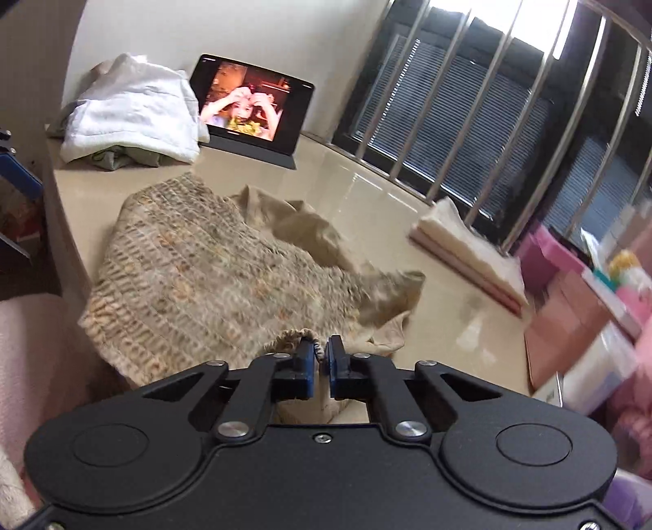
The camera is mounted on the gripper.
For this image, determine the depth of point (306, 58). Measured from the camera, point (306, 58) is 33.6 inches away.
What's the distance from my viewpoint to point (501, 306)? Along the camera's viewing axis, point (501, 306) is 16.0 inches out.
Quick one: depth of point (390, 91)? The estimated depth of point (390, 91) from the camera is 32.2 inches.
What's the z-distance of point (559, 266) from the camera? The camera sees point (559, 266) at a depth of 18.5 inches.
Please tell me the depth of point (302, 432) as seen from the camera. From where the picture was taken, point (302, 432) is about 2.2 inches away.
